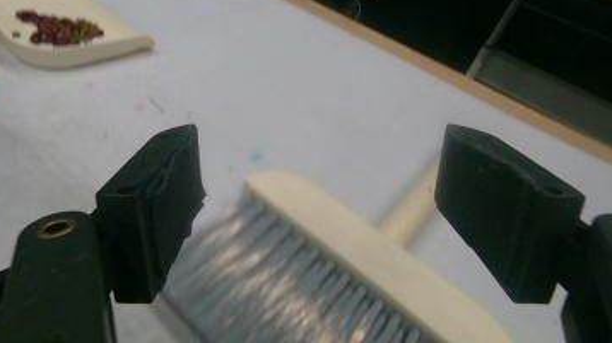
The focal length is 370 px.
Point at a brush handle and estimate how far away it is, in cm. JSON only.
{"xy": [400, 227], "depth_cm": 22.7}
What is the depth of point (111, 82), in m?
0.287
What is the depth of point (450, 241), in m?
0.242
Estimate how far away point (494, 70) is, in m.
1.542
